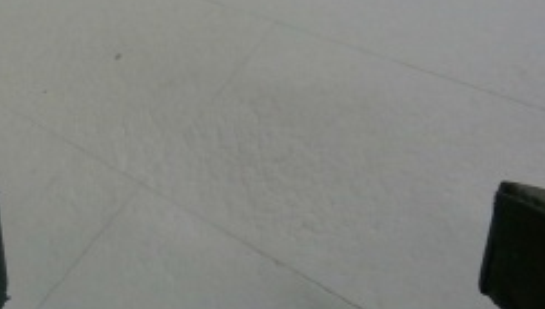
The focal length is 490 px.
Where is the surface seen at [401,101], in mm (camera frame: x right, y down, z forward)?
(46, -20, 188)

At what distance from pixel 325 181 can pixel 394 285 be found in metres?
0.040

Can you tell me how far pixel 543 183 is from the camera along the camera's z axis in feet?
0.554

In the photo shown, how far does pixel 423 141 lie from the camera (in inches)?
7.02

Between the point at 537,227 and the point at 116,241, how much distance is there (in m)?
0.119

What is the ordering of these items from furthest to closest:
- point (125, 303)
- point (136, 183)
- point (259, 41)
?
1. point (259, 41)
2. point (136, 183)
3. point (125, 303)

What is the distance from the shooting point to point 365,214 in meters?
0.162

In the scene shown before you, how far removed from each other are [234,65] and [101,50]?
0.203 feet

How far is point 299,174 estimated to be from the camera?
6.72 inches

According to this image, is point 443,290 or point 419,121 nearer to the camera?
point 443,290

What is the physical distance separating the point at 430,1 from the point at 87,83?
15.0 centimetres

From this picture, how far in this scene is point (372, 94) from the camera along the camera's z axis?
0.625 ft

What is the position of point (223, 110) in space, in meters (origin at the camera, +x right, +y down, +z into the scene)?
(-0.019, -0.017, 0.187)

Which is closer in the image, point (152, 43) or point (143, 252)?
point (143, 252)

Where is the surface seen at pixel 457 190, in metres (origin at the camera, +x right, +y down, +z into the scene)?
(0.059, 0.012, 0.167)

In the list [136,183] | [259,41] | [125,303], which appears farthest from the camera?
[259,41]

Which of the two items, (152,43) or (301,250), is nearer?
(301,250)

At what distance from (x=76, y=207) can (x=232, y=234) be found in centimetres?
5.7

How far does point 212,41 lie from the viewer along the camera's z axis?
0.209 metres

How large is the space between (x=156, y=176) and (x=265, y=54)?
0.071 m

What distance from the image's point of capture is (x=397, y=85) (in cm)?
19.3

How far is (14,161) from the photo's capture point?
175 mm

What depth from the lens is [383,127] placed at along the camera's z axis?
7.16 inches
